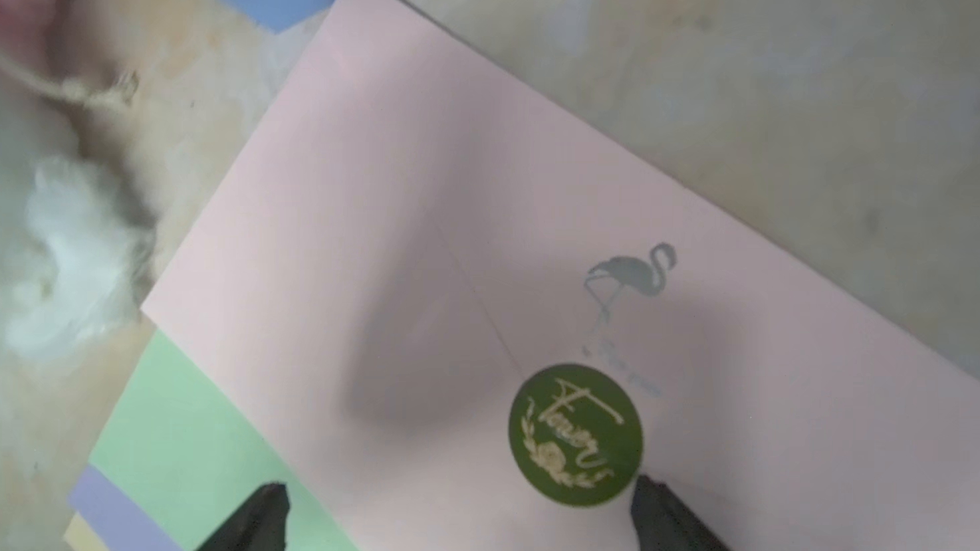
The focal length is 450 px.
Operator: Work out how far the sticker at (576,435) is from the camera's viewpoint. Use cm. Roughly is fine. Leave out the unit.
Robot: 10
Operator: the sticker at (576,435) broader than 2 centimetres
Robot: Yes.
